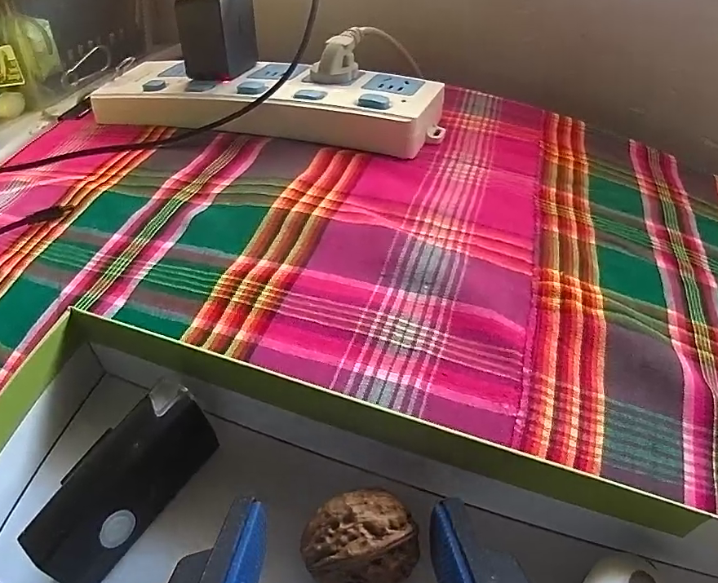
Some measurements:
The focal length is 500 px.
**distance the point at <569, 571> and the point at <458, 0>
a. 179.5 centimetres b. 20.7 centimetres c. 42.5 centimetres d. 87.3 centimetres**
c

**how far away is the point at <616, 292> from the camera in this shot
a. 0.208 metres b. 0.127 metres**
a

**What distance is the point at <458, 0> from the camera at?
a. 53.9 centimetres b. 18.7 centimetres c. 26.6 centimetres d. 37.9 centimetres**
d

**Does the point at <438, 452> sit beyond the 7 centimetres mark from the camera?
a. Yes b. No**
a

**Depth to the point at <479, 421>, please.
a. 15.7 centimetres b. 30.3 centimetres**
a

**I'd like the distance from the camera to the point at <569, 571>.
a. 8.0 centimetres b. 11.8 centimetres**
b

